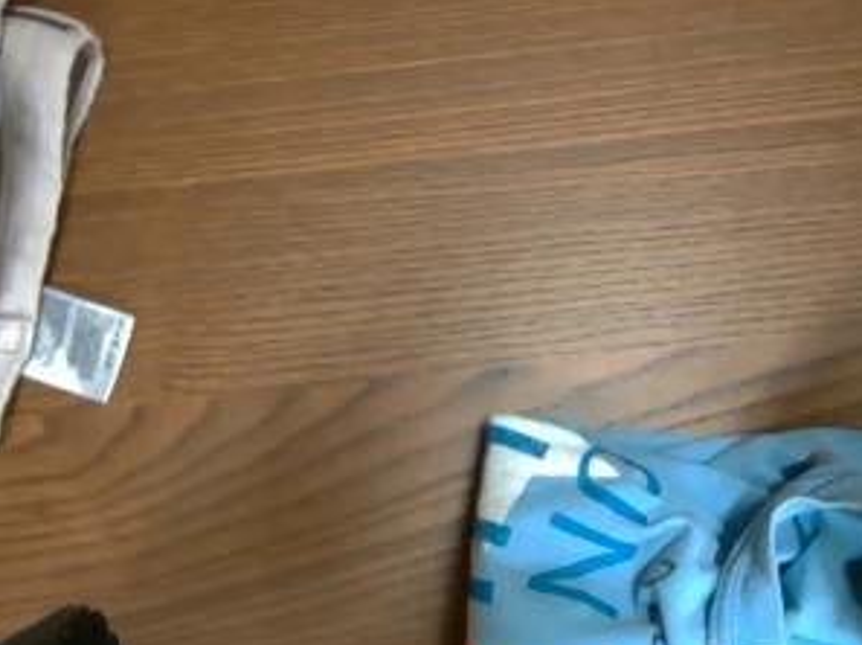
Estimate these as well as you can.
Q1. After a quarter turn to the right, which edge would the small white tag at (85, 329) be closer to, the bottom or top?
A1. top

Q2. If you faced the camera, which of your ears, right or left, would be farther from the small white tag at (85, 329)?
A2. left

